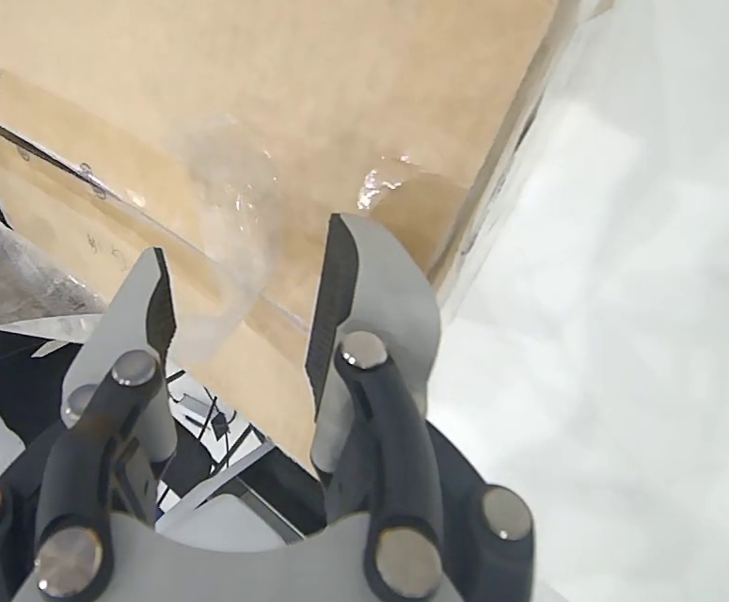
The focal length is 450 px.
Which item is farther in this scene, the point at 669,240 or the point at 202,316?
the point at 669,240

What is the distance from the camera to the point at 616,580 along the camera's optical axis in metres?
0.413

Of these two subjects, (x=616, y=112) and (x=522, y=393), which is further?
(x=522, y=393)

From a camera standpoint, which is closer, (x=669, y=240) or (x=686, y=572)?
(x=669, y=240)

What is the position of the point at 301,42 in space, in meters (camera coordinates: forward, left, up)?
(0.113, 0.016, 0.067)

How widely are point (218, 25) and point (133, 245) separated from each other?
121 mm

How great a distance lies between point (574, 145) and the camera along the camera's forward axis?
0.257 meters

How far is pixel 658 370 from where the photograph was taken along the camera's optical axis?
310mm

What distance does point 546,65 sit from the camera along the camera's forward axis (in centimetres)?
10.2

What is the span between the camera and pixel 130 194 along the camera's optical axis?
7.08 inches

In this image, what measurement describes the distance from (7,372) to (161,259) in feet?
3.039

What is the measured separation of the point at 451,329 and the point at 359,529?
1.024ft

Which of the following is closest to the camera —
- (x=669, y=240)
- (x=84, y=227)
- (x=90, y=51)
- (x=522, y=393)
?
(x=90, y=51)

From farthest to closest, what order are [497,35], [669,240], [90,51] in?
[669,240]
[90,51]
[497,35]

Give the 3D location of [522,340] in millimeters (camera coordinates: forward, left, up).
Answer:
(346, -103, -29)

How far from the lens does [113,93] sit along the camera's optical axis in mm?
154

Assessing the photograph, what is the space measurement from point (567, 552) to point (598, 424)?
0.134 metres

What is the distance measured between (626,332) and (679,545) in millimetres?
171

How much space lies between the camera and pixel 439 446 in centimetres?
8.3

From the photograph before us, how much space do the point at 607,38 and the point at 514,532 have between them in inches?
9.19

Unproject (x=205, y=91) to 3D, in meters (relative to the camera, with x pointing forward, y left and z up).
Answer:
(0.135, 0.051, 0.066)

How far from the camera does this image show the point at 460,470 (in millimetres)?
79

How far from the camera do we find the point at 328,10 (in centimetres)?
10.5
